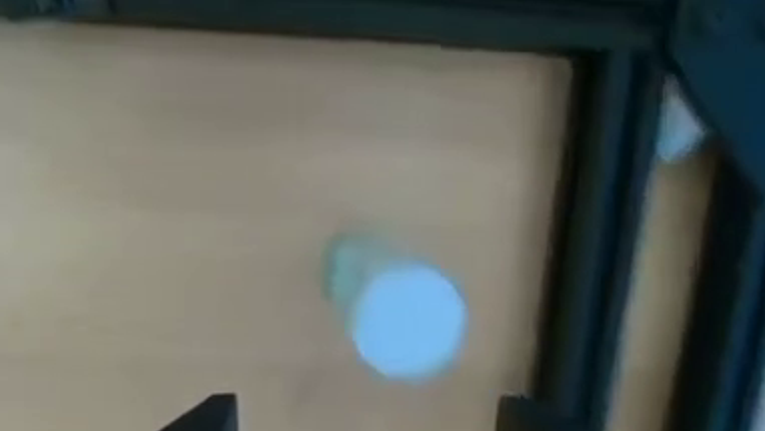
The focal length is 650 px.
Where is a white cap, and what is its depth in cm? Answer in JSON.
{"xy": [407, 307], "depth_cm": 14.7}
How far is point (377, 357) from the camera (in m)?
0.148
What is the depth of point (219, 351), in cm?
20.9
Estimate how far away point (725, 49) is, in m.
0.180
